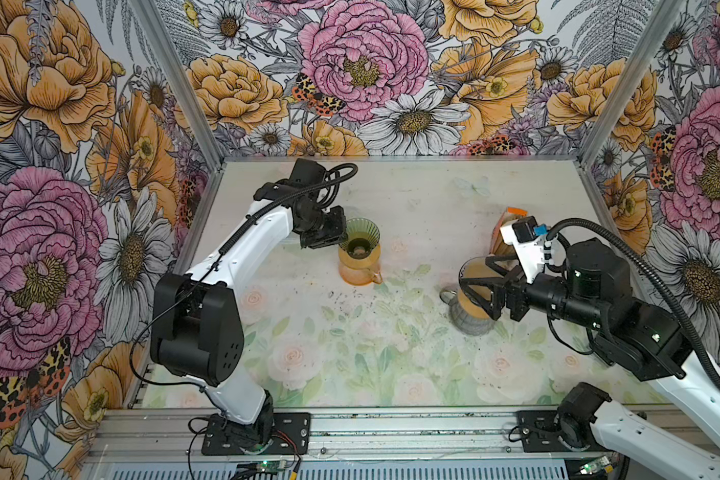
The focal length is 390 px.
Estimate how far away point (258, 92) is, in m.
1.10
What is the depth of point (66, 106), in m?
0.69
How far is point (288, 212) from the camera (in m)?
0.61
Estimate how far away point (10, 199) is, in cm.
58.7
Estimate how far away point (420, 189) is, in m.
1.18
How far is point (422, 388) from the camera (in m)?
0.81
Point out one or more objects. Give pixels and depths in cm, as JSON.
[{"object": "orange glass carafe", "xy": [358, 277], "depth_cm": 96.0}, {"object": "aluminium rail frame", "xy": [471, 448], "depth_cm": 74.1}, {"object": "green circuit board", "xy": [588, 468], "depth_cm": 72.2}]
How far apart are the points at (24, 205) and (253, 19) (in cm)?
61.1
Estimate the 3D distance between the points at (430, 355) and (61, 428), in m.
0.68
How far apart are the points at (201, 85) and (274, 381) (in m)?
0.79
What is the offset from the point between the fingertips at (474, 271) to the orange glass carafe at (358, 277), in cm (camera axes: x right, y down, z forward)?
-22.0, 7.3, 29.4
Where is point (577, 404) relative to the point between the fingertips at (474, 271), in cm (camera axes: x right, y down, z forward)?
17.7, 22.9, 0.1
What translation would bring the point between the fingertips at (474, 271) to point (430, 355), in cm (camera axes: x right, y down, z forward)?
-5.4, 22.1, 18.7
